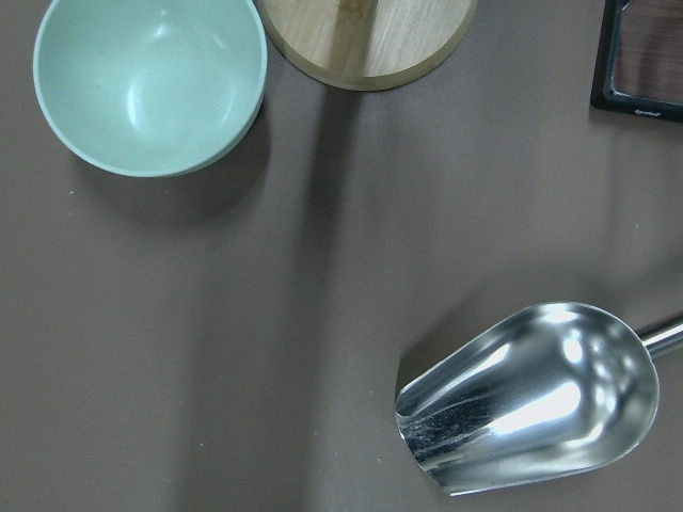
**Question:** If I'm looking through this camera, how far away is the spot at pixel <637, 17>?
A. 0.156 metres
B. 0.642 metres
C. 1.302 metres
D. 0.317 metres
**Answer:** D

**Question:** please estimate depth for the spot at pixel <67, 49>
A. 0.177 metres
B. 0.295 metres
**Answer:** B

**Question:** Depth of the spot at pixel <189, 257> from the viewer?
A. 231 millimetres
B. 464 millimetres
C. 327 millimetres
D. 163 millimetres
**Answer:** C

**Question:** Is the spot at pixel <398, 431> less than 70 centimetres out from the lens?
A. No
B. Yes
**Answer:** B

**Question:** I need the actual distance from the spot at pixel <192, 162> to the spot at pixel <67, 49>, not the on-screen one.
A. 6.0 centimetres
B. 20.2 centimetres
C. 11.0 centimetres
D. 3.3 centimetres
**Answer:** C

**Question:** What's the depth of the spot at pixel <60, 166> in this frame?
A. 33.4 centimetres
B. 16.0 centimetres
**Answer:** A

